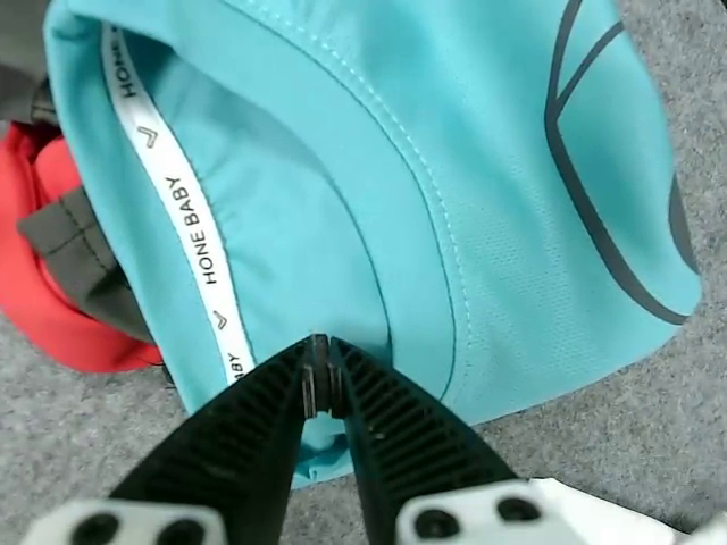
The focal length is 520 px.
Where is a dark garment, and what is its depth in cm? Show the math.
Pixel: (81, 239)
Edge pixels: (61, 291), (119, 263)
Span in the image = √((119 - 61)² + (291 - 263)²) = 64 px
Physical span ≈ 1.8 cm
Distance from the camera = focal length × physical span / span in the image = 520 × 1.8 / 64 = 14.6 cm
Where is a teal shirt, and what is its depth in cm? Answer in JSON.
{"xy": [454, 206], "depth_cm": 14.3}
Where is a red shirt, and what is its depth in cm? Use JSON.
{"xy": [61, 307], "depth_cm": 15.8}
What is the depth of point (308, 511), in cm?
21.8
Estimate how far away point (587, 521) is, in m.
0.247
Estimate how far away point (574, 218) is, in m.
0.148
